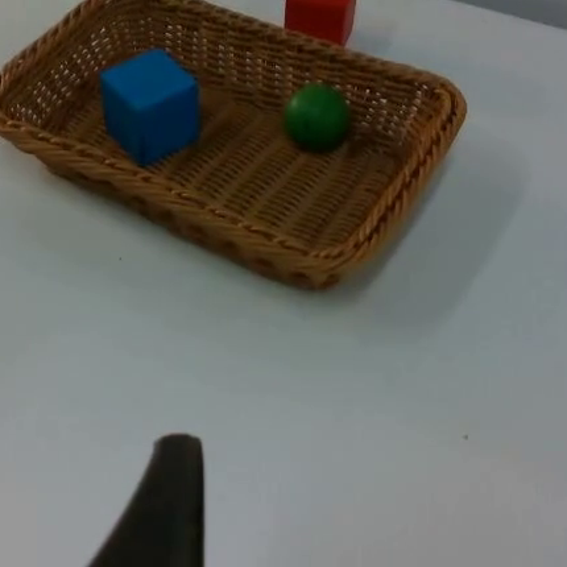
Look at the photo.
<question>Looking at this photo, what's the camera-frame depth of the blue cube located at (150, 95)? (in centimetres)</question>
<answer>Roughly 52.5 centimetres.</answer>
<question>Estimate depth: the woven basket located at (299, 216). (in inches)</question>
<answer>20.6 inches.</answer>
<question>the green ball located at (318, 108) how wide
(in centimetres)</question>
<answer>Roughly 4.3 centimetres.</answer>
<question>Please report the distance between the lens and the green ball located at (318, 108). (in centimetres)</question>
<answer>I'd say 54.1 centimetres.</answer>
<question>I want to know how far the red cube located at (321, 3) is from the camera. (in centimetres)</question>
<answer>Roughly 63.1 centimetres.</answer>
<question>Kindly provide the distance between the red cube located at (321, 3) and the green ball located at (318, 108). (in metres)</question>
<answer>About 0.136 metres, straight-line.</answer>
